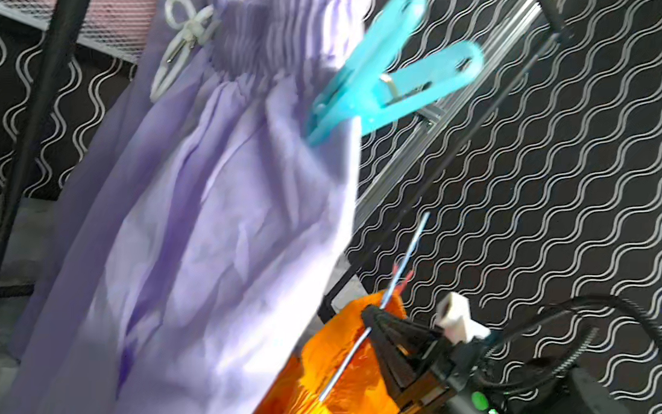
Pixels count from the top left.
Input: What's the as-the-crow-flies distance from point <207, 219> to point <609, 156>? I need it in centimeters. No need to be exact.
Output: 79 centimeters
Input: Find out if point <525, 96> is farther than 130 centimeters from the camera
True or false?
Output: false
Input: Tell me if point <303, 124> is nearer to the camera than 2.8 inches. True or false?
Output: false
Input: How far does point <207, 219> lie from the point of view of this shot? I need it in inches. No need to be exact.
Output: 6 inches
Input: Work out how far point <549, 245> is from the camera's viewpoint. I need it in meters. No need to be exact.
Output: 0.77 meters
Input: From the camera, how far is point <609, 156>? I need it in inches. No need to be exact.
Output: 28 inches
